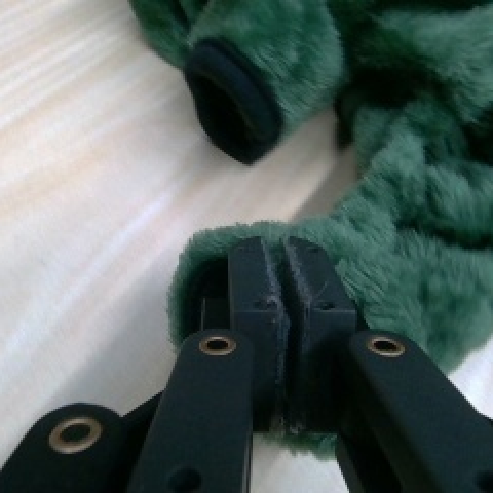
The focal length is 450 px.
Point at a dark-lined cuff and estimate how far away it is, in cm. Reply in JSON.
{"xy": [235, 97], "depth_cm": 14.1}
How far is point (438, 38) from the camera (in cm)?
14.6
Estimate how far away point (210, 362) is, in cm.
6.7
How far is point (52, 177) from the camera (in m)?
0.15
